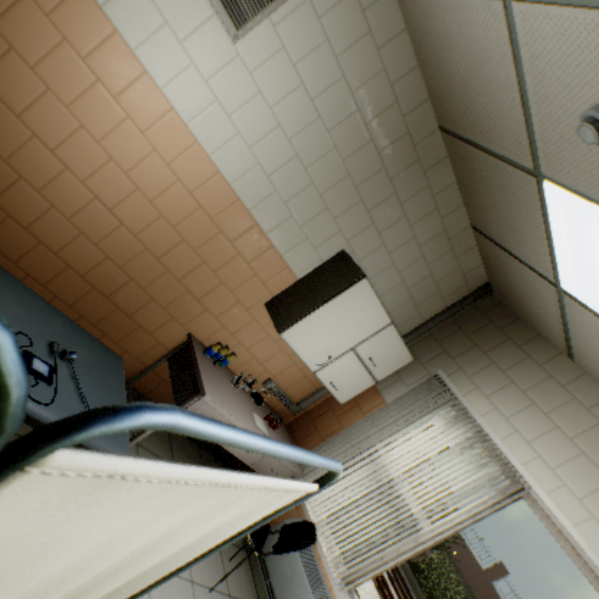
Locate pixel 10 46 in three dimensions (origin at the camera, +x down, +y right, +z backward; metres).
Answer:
(-1.34, -1.54, -2.32)

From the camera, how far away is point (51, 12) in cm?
232

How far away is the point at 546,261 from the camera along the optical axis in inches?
132

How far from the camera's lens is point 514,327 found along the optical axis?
4.52m

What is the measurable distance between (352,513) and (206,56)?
3659mm

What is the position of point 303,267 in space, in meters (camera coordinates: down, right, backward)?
(-0.26, 0.01, -3.84)

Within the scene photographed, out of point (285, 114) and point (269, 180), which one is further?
point (269, 180)

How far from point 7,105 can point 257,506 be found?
2649mm

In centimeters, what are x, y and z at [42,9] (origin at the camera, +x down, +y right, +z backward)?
(-150, -134, -230)

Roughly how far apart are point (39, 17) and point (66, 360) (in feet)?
5.88

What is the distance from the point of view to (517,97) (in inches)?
98.2

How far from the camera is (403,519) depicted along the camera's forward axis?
3982 millimetres

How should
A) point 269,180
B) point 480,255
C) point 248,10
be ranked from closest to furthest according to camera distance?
point 248,10 → point 269,180 → point 480,255

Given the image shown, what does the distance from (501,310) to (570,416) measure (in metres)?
1.19

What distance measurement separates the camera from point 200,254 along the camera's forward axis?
3.43 m

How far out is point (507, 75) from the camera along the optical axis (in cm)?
246

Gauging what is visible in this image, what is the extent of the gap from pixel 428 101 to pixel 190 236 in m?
1.91

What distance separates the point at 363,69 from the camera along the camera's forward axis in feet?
10.2

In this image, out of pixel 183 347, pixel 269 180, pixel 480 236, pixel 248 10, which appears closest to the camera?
pixel 248 10

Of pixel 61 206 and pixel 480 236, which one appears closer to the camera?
pixel 61 206

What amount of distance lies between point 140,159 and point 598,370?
143 inches

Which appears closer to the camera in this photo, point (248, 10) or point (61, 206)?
point (248, 10)

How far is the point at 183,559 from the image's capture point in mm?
999
